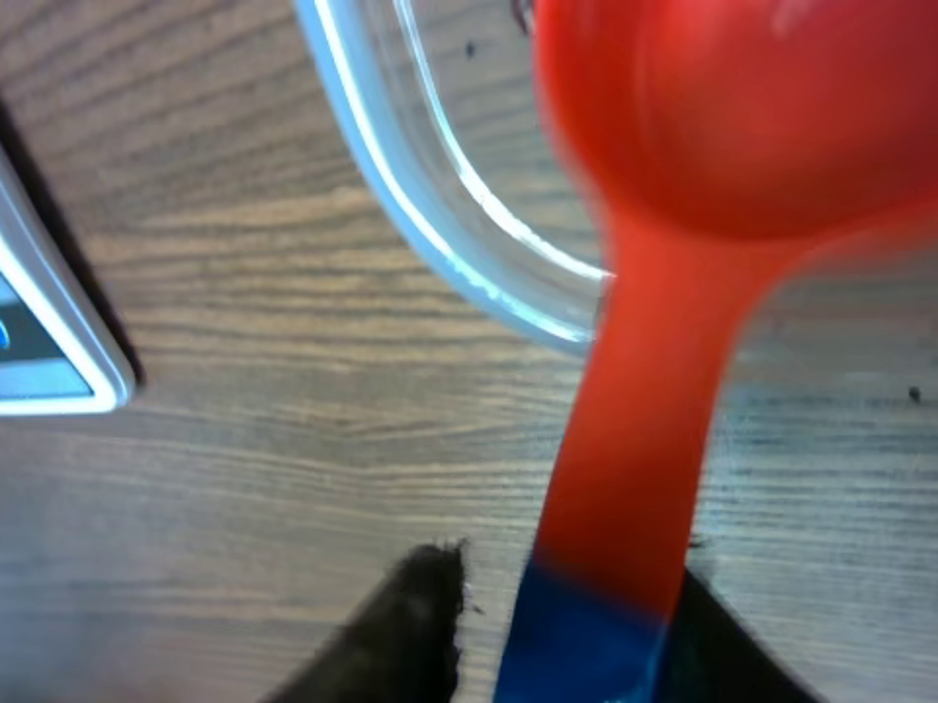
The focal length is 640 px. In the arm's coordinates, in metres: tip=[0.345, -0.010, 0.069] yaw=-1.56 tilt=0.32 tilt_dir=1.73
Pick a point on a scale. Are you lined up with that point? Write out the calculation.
Scale: at (32, 360)
Going straight down, the gripper lands at: (657, 353)
Offset right in the image ~ -0.221 m
Offset up in the image ~ -0.032 m
Image right, in the arm's axes = (cos(yaw), sin(yaw)) = (cos(-1.56), sin(-1.56)) = (0.011, -1.000)
Image up, in the arm's axes = (-sin(yaw), cos(yaw)) = (1.000, 0.011)
Move = offset right * image right + offset up * image up = -0.221 * (0.011, -1.000) + (-0.032) * (1.000, 0.011) = (-0.034, 0.221) m
Target = tip + move = (0.345, -0.010) + (-0.034, 0.221) = (0.311, 0.211) m
Length of the move = sqrt((-0.034)**2 + 0.221**2) = 0.224 m
Lined up (within 0.02 m)? 0.224 >= 0.02, so no
